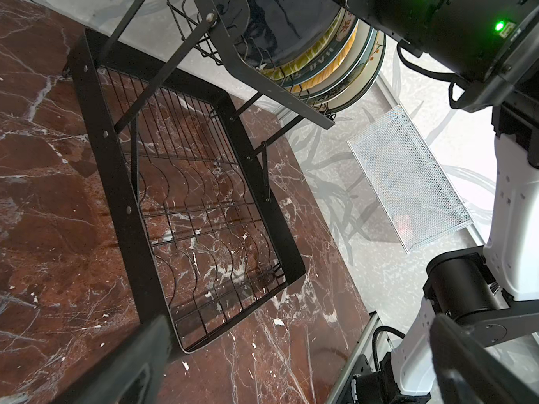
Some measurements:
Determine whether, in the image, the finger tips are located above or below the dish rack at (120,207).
Below.
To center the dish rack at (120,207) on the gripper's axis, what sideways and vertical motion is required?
20.1 centimeters left and 7.1 centimeters down.
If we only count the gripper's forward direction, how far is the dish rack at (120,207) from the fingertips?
18.9 centimeters.
